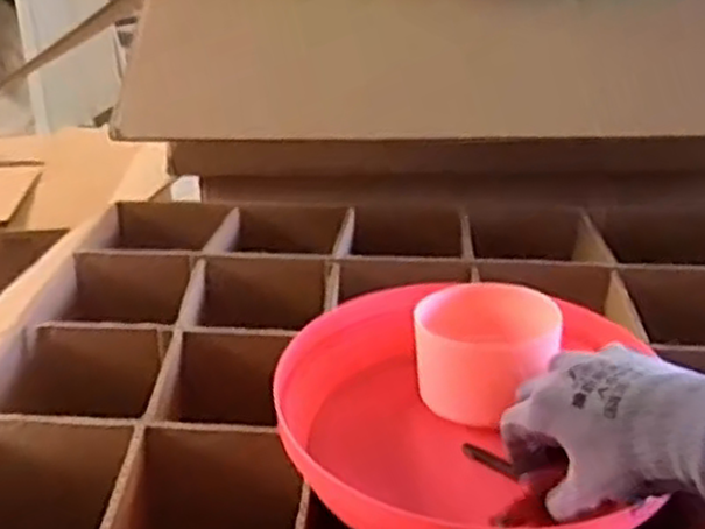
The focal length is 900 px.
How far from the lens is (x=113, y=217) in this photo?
2.849 ft

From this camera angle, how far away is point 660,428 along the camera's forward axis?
15.61 inches

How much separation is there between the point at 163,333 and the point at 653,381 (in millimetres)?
370

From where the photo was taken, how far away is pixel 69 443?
21.90 inches

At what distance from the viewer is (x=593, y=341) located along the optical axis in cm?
57.6

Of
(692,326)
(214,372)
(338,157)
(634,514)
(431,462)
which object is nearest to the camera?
(634,514)

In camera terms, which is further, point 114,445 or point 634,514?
point 114,445

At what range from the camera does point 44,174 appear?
2.062 metres

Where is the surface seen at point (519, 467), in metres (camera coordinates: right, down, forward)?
(0.094, 0.115, 0.504)

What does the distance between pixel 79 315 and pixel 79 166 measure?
1363 millimetres

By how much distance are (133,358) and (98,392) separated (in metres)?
0.038

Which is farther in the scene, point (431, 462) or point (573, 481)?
point (431, 462)

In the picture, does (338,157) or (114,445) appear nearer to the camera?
(114,445)

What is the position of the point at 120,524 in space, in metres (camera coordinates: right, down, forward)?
(-0.127, 0.143, 0.480)

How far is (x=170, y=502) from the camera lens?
0.559 meters

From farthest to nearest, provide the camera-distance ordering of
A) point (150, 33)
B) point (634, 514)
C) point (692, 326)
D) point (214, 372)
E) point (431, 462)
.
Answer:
1. point (150, 33)
2. point (692, 326)
3. point (214, 372)
4. point (431, 462)
5. point (634, 514)

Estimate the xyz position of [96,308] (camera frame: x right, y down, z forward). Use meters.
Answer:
(-0.219, 0.038, 0.759)

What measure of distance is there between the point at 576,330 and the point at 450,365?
0.096 m

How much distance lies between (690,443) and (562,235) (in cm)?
67.2

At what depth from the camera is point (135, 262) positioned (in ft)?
2.500

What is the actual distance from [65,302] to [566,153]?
22.39 inches

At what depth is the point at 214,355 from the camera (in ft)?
2.165

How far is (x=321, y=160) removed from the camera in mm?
1019
